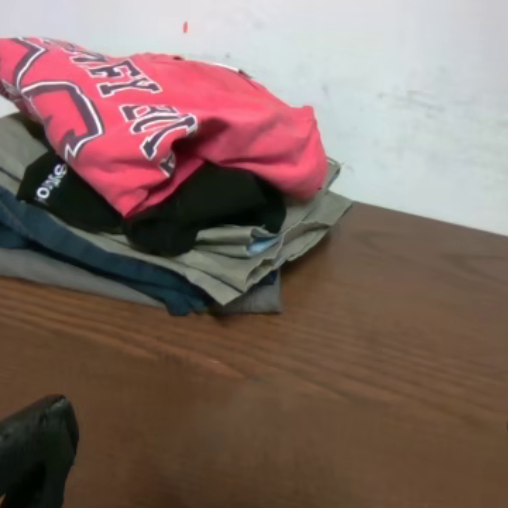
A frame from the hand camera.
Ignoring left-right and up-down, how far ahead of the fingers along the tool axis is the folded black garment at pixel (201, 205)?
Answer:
Approx. 25.6cm
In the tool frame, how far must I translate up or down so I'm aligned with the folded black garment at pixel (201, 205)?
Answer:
Down 4.6cm
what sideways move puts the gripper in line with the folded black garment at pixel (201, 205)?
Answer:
Left 7.1cm
